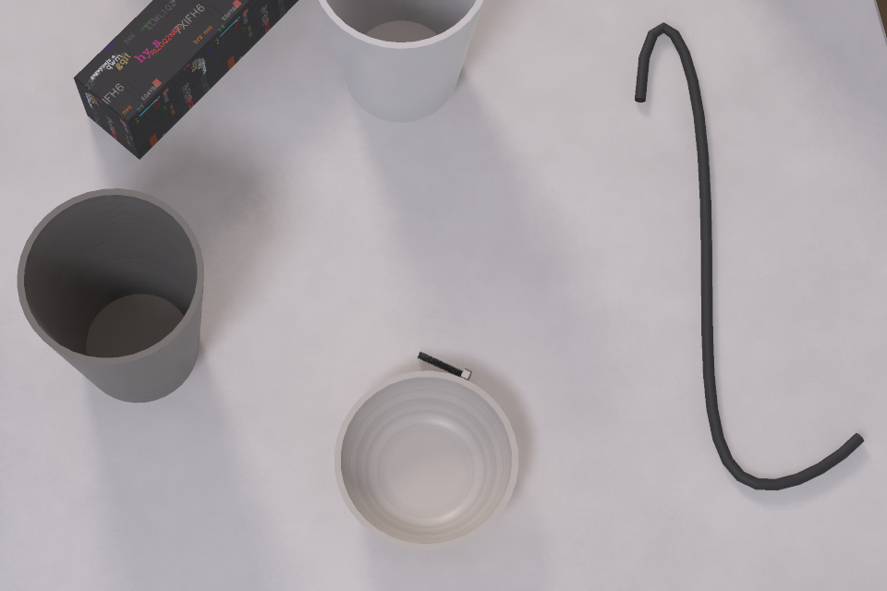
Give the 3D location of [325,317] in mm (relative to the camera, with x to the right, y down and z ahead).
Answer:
(-57, 11, 991)

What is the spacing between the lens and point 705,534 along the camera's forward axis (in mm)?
961

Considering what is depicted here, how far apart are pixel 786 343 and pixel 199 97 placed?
0.32 metres

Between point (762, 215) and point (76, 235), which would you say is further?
point (762, 215)

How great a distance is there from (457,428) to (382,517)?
0.187 feet

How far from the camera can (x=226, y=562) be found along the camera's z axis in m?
0.95

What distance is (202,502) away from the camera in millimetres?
961

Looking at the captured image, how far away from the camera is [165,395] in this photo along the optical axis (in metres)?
0.98

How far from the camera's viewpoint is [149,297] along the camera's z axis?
38.90 inches

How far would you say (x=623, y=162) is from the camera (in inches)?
40.15

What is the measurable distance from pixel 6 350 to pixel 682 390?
0.33 metres

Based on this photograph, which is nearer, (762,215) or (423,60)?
(423,60)

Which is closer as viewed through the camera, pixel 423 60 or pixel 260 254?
pixel 423 60

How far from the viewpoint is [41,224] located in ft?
2.93

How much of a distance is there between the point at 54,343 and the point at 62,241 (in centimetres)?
5.9

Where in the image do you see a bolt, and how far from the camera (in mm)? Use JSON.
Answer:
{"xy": [445, 366], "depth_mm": 980}

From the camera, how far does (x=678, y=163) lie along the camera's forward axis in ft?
3.35

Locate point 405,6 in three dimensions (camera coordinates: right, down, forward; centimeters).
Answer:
(-1.9, -14.5, 102.5)
